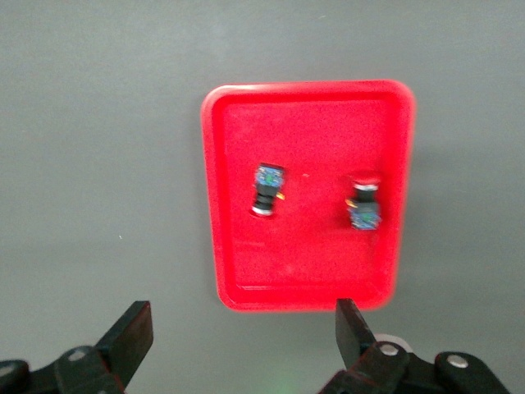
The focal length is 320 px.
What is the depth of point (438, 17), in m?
0.39
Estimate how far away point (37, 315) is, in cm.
53.6
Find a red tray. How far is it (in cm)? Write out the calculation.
Position in the image: (312, 139)
Endpoints: (307, 81), (313, 310)
Size in the image = sqrt((313 - 307)^2 + (310 - 81)^2) = 229 px
Physical size: about 34.2 cm
Distance from the camera = focal length * physical size / size in the image = 320 * 34.2 / 229 = 47.8 cm
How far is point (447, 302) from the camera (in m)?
0.52
